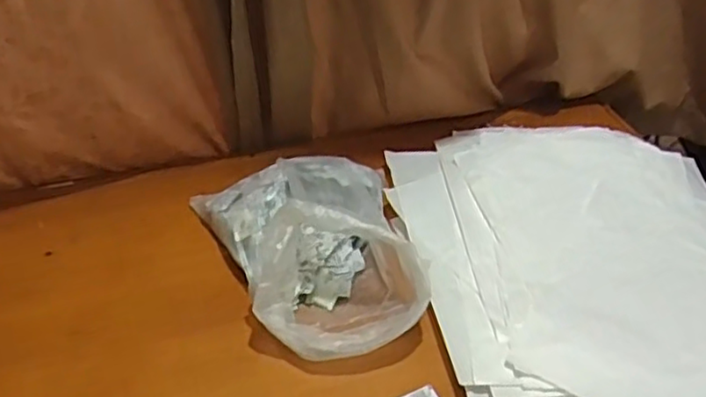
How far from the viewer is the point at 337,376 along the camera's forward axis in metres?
0.610

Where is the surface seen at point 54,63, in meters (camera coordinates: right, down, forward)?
(-0.296, -0.134, 0.659)

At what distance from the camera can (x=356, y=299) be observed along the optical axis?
0.674 metres

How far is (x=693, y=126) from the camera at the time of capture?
1.027 m

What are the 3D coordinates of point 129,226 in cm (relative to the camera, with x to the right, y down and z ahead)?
(-25.0, 3.1, 74.1)

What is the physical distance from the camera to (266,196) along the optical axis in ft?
2.335

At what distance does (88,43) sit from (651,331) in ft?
2.018

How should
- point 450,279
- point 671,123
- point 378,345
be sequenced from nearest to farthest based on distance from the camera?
point 378,345, point 450,279, point 671,123

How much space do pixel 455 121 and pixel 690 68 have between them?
14.49 inches

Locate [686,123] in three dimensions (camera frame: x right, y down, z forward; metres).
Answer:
(0.518, -0.117, 1.030)

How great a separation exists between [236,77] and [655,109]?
629 millimetres

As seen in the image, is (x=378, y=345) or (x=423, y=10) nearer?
(x=378, y=345)

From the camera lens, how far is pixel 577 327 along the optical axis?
0.622 m

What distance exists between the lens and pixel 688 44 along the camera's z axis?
3.090 ft

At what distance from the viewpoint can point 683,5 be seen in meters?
0.894

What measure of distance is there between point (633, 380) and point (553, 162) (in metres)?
0.302

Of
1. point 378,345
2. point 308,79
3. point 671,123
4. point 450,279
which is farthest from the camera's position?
point 671,123

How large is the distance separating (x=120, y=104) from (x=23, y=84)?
3.91 inches

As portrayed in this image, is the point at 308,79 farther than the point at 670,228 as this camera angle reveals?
Yes

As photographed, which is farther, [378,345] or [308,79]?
[308,79]

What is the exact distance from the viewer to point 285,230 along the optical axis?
0.627m

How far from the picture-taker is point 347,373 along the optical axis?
0.609m

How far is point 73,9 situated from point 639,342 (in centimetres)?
61.8
